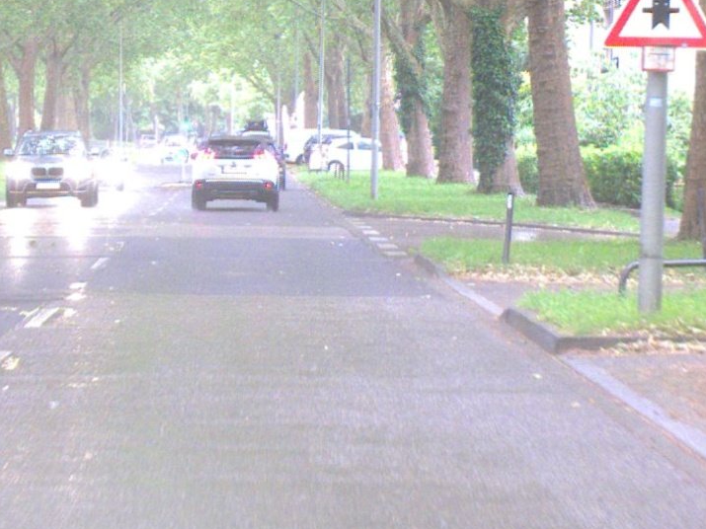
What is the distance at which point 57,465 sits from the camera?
15106 millimetres

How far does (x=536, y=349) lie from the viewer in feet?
79.0

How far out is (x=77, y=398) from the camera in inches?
741

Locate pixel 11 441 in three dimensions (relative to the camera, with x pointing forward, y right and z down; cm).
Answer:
(1625, -164, 85)

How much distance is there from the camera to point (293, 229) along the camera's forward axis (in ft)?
79.7

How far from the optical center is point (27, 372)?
2070cm

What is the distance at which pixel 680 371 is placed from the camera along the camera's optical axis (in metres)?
21.0

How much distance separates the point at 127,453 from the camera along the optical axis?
15.8 m

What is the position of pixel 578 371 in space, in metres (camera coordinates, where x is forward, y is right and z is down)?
(21.65, 1.44, 0.68)

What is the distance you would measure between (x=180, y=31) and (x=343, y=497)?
34.7ft

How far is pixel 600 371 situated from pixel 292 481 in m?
6.85

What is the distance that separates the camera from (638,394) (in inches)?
781

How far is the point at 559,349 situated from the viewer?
24.0 metres

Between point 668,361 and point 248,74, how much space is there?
3962 millimetres

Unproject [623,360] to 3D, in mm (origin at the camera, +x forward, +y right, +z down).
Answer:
(22322, 1783, 629)
